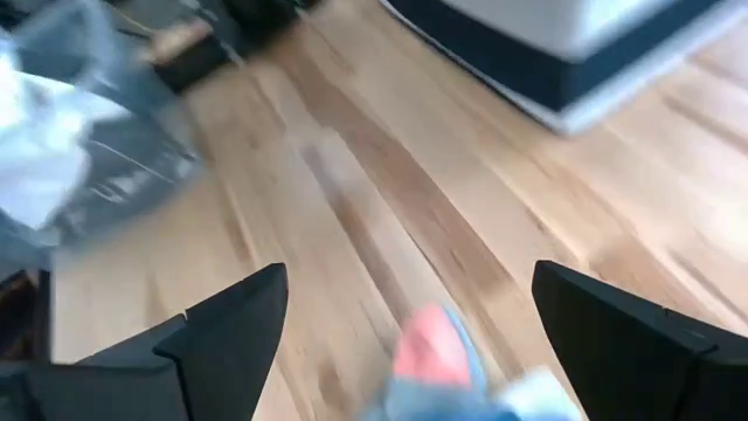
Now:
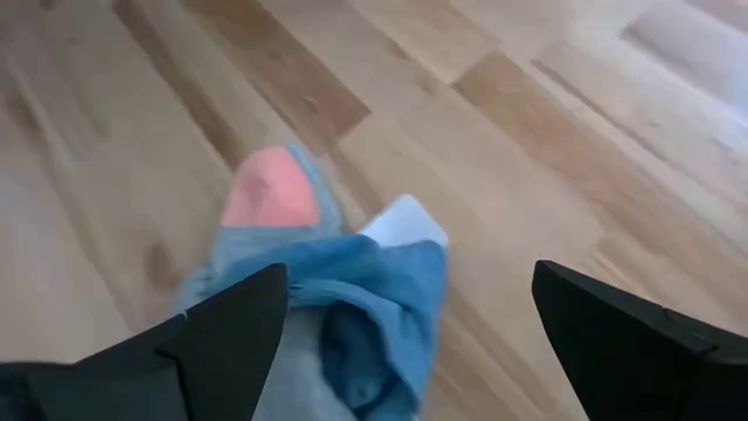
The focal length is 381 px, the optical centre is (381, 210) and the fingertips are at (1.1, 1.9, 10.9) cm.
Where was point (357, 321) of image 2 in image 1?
out of view
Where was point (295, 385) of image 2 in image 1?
out of view
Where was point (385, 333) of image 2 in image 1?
out of view
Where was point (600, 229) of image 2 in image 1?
out of view
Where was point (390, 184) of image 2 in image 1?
[526, 344]
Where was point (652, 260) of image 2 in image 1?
out of view
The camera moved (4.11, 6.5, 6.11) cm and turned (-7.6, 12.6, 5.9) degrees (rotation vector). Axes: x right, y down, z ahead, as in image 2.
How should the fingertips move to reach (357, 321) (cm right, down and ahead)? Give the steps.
Match in image 1: out of view, so can't triangulate
Estimated depth: about 15.8 cm
Right of the camera = (x - centre x) * depth / focal length = (357 - 381) * 15.8 / 381 = -1.0 cm
Down from the camera = (y - centre y) * depth / focal length = (321 - 210) * 15.8 / 381 = 4.6 cm
From the fingertips = (right, down, depth) - fingertips = (-1.0, 4.6, 15.8) - (1.1, 1.9, 10.9) = (-2.1, 2.7, 4.9) cm
Would closing now pinch that exact spot? no
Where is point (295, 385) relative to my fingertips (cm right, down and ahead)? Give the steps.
Match in image 1: out of view, so can't triangulate
Estimated depth: about 16.5 cm
Right of the camera = (x - centre x) * depth / focal length = (295 - 381) * 16.5 / 381 = -3.7 cm
Down from the camera = (y - centre y) * depth / focal length = (385 - 210) * 16.5 / 381 = 7.6 cm
From the fingertips = (right, down, depth) - fingertips = (-3.7, 7.6, 16.5) - (1.1, 1.9, 10.9) = (-4.8, 5.7, 5.6) cm
Would closing now pinch that exact spot? no
